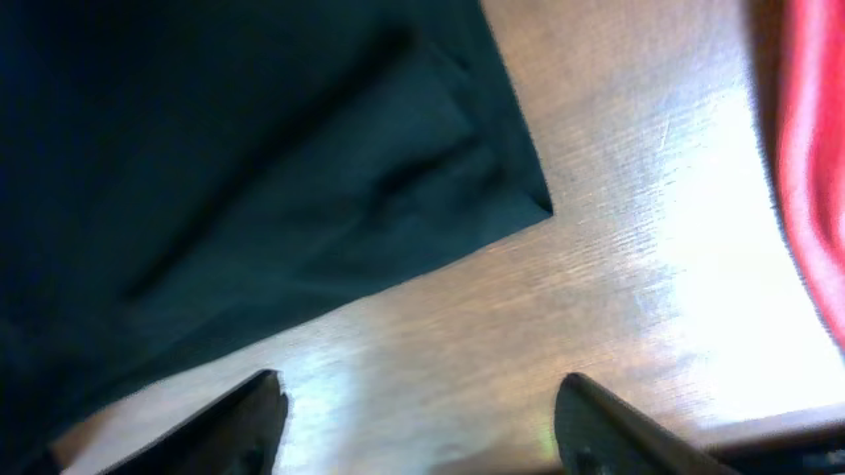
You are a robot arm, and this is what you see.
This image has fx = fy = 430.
Question: which way in the cam pic up or down so the jaws face the red garment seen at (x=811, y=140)
[a] up
[b] down
Answer: a

Question: How much farther forward along the gripper's pointing direction is the black fabric seen at (x=268, y=152) than the fingertips?
[a] 289 millimeters
[b] 617 millimeters
[c] 135 millimeters
[d] 63 millimeters
Answer: c

Question: Give the along-axis distance from the fingertip plane to the red garment.
[a] 61 millimeters
[b] 92 millimeters
Answer: b

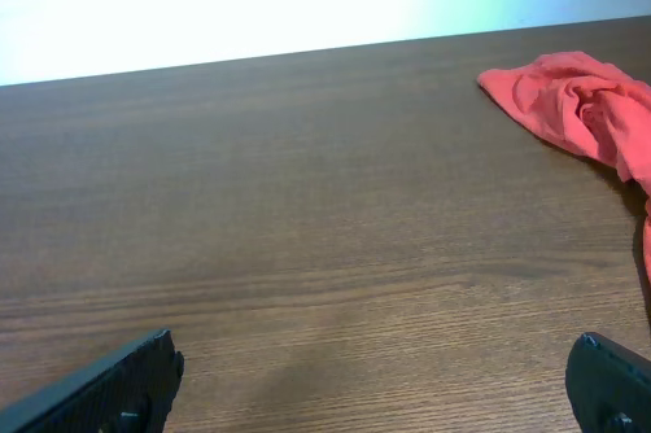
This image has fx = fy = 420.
Question: How much farther forward along the gripper's pointing direction is the red garment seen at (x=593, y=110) than the fingertips?
[a] 87 millimeters
[b] 304 millimeters
[c] 163 millimeters
[d] 568 millimeters
Answer: b

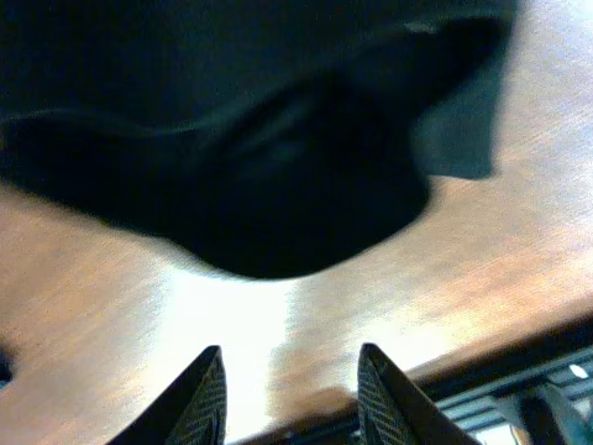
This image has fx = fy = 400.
Question: How much farther forward along the gripper's pointing direction is the black fabric seen at (x=242, y=125) than the fingertips?
[a] 506 millimeters
[b] 982 millimeters
[c] 261 millimeters
[d] 134 millimeters
Answer: d

